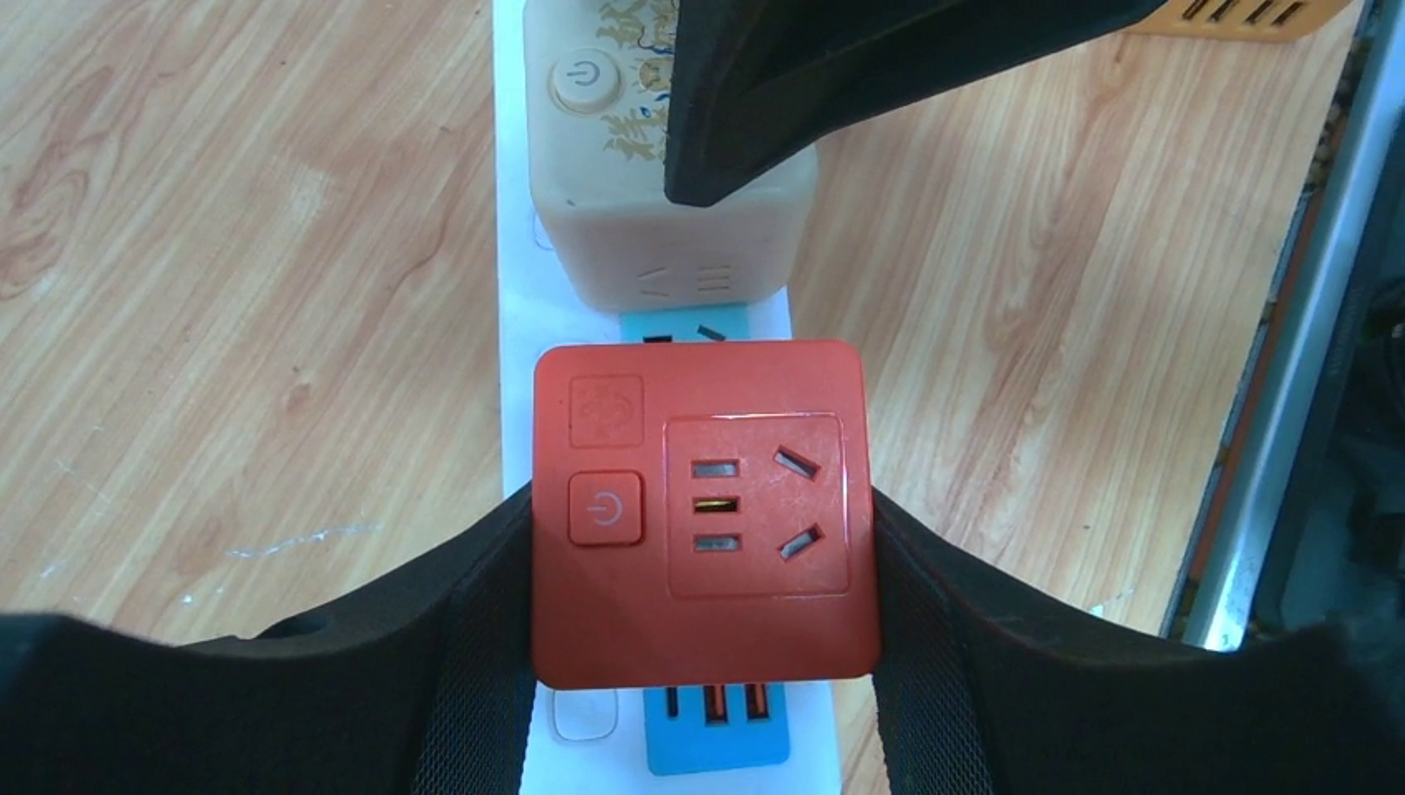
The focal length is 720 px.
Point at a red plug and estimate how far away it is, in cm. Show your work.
Location: (704, 580)
Opposite edges: (696, 343), (707, 682)
Apparent size = √((707 − 696)² + (682 − 343)²) = 339 px
Actual size ≈ 5.7 cm
Depth = focal length × actual size / apparent size = 720 × 5.7 / 339 = 12.1 cm
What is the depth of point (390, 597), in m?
0.086
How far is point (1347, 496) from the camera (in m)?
0.211
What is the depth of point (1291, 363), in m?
0.224
